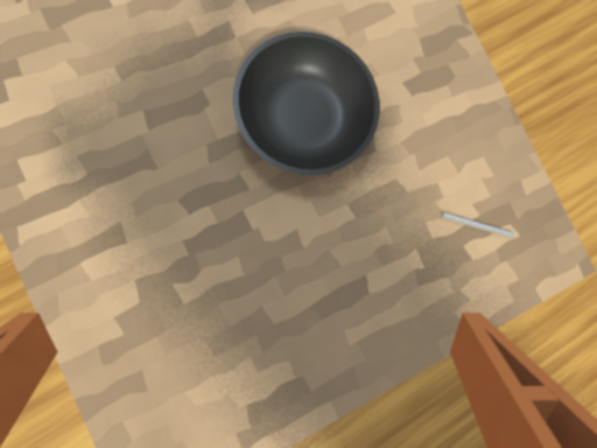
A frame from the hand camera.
i need the depth for point <522, 221>
(in centimeters) Digits only. Answer: 23.3
Tell me the distance from the viewpoint to point <546, 300>. (in centimeters) Digits only. Answer: 23.0
Looking at this photo, what's the depth of point <280, 260>? (in centimeters) Digits only. Answer: 21.1
distance from camera to the bowl seen at <306, 103>? (in centimeters) Digits only. Answer: 21.9
Tell me the distance from the viewpoint to point <390, 425>. (in centimeters) Digits only. Answer: 21.0
Estimate depth: point <43, 104>. (in centimeters) Digits only. Answer: 20.4
Depth reading at point <209, 247>? (in centimeters) Digits only. Answer: 20.7
